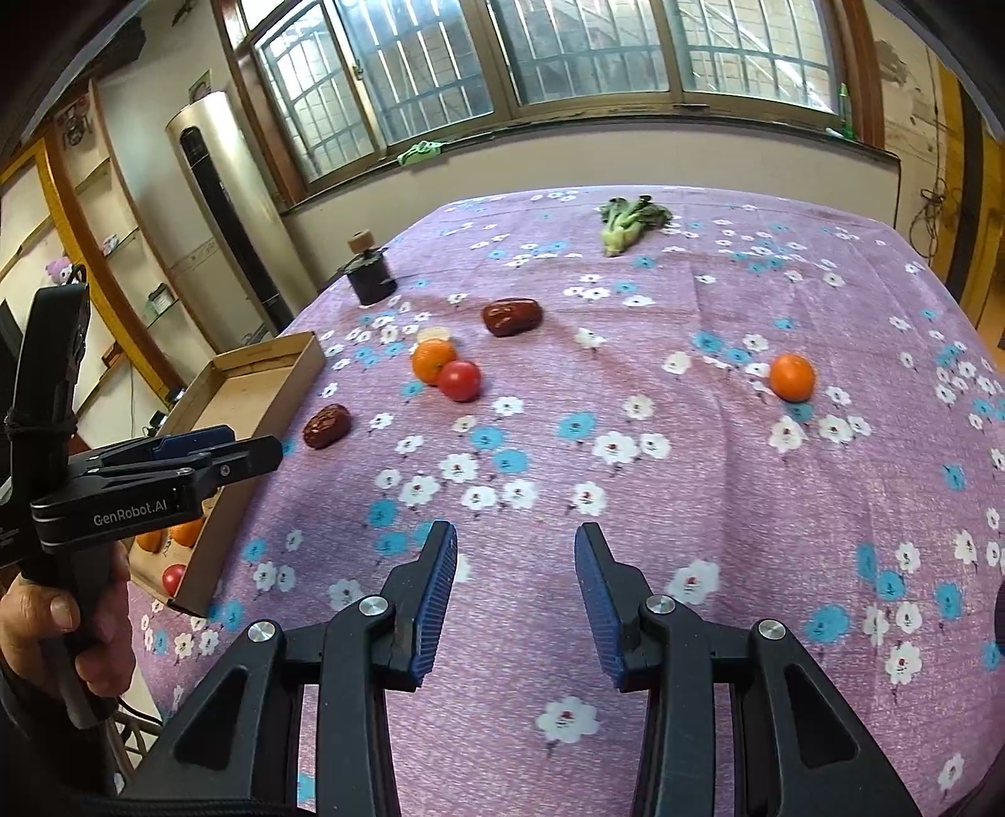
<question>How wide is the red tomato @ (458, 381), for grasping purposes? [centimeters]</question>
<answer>3.3 centimeters</answer>
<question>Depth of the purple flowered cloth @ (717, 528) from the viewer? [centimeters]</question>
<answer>16.6 centimeters</answer>
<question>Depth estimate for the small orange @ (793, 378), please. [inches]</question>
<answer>7.7 inches</answer>
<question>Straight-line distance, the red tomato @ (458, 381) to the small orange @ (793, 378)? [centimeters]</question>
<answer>22.7 centimeters</answer>
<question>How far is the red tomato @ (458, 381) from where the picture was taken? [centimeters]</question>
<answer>26.9 centimeters</answer>
